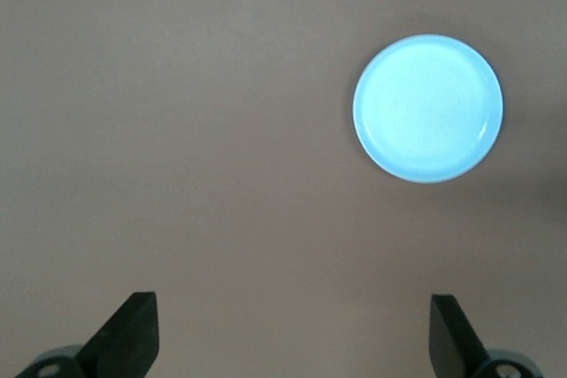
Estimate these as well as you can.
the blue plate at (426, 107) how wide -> ~0.189 meters.
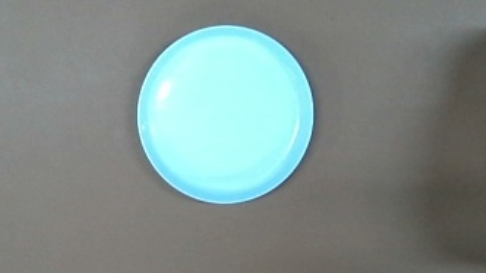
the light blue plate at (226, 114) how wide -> ~0.186 meters.
